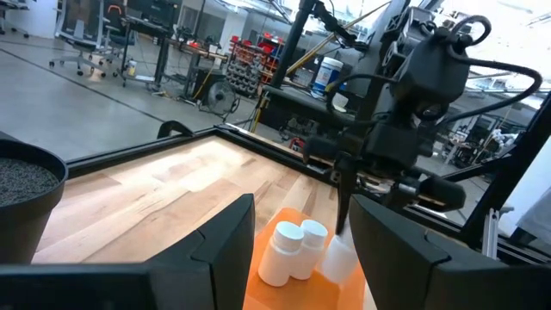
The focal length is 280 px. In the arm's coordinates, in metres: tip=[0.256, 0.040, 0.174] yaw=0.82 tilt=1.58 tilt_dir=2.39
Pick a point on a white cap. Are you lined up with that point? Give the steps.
White cap: pixel (287, 236)
Spot straight below the gripper: below the picture
Offset right in the picture: about 0.047 m
Offset up in the picture: about 0.177 m
Picture right, in the arm's axes = (cos(yaw), sin(yaw)) = (cos(0.82), sin(0.82)) = (0.682, 0.731)
Picture up, in the arm's axes = (-sin(yaw), cos(yaw)) = (-0.731, 0.682)
Move = offset right * picture right + offset up * picture up = 0.047 * (0.682, 0.731) + 0.177 * (-0.731, 0.682) = (-0.097, 0.155) m
Goal = tip + move = (0.256, 0.040) + (-0.097, 0.155) = (0.159, 0.195) m
Length of the move = sqrt((-0.097)^2 + 0.155^2) = 0.183 m
Lined up (within 0.02 m)? 0.183 >= 0.02, so no
